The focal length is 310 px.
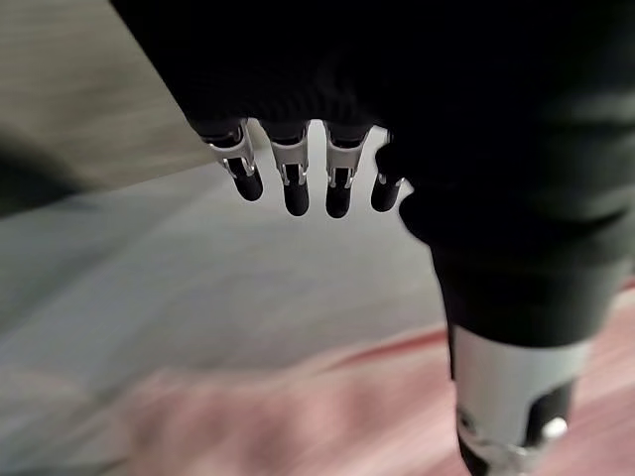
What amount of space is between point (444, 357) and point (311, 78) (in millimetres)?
185

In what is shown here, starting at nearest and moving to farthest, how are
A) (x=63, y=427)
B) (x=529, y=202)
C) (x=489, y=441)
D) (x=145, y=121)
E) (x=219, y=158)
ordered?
(x=529, y=202) → (x=489, y=441) → (x=219, y=158) → (x=145, y=121) → (x=63, y=427)

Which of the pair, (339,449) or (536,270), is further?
(339,449)

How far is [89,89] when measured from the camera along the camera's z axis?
0.499ft

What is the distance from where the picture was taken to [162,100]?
6.91 inches

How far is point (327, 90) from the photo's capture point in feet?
0.216

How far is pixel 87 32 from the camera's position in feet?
0.400

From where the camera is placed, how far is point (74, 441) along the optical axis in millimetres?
253

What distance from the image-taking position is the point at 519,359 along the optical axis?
0.064m

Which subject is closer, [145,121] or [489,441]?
[489,441]

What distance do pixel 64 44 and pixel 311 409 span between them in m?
0.212

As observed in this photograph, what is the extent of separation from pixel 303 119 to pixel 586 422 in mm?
243

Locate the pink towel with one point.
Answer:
(297, 416)

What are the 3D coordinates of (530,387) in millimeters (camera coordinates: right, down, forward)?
(45, 28, 67)

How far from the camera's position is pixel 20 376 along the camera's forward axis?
26.7 centimetres

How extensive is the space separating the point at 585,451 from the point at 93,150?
0.360 meters

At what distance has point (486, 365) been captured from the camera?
0.069 metres

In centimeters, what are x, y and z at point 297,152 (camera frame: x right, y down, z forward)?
(-1.1, -4.7, 14.0)
